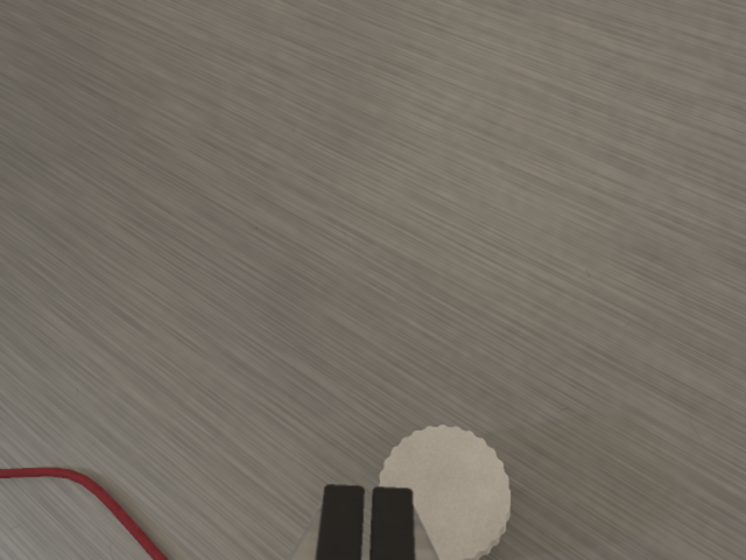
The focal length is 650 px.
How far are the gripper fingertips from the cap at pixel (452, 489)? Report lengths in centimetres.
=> 12.2 cm.
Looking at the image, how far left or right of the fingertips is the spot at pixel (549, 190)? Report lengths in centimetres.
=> Right: 7.1 cm.
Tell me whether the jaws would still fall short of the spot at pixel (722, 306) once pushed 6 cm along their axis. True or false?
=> True.
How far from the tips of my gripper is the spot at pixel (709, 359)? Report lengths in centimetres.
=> 18.8 cm.
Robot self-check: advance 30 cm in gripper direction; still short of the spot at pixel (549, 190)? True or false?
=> False.
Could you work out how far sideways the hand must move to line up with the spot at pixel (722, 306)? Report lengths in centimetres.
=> Right: 12.7 cm.
